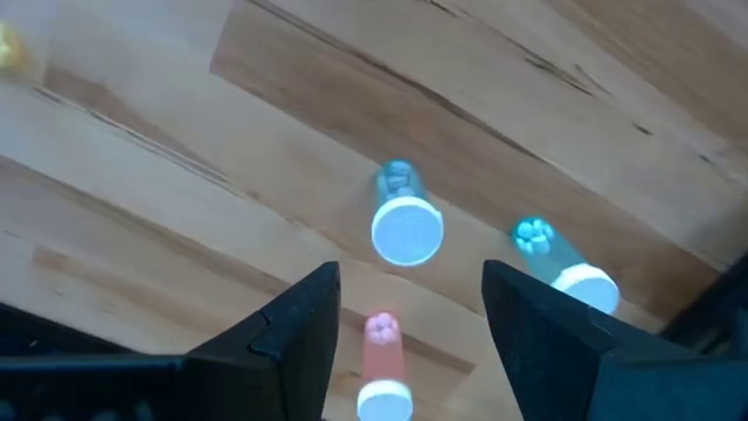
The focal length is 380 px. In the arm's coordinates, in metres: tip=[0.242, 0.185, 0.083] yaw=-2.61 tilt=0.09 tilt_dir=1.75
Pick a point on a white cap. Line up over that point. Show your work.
White cap: at (409, 222)
Going straight down, the gripper lands at: (412, 223)
Error right in the picture ≈ -0.001 m
Error up in the picture ≈ 0.000 m
Picture right, in the arm's axes = (cos(yaw), sin(yaw)) = (cos(-2.61), sin(-2.61)) = (-0.862, -0.507)
Picture up, in the arm's axes = (-sin(yaw), cos(yaw)) = (0.507, -0.862)
Move = error right × picture right + error up × picture up = -0.001 × (-0.862, -0.507) + 0.000 × (0.507, -0.862) = (0.001, 0.001) m
New position = tip + move = (0.242, 0.185) + (0.001, 0.001) = (0.243, 0.186) m
Length of the move = √(0.001² + 0.001²) = 0.001 m
Lined up before moving (within 0.02 m)? 0.001 < 0.02, so yes
